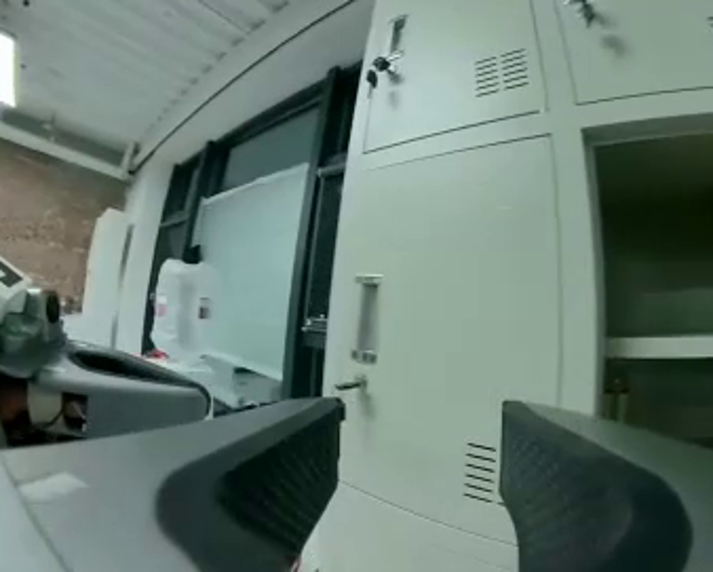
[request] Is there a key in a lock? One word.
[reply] Yes
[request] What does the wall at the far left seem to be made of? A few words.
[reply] Reddish-brown brick
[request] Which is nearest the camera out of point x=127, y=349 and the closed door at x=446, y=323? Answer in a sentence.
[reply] Of point x=127, y=349 and the closed door at x=446, y=323, the lower depth value goes to the closed door at x=446, y=323.
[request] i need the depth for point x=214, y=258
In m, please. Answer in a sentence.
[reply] Point x=214, y=258 has a depth from the camera of 2.480 m.
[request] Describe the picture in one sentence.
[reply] Two dark gripper fingers point toward a pale locker cabinet with closed doors and an open shelf section, with a dark-framed window, a white plastic jug and a brick wall to the left.
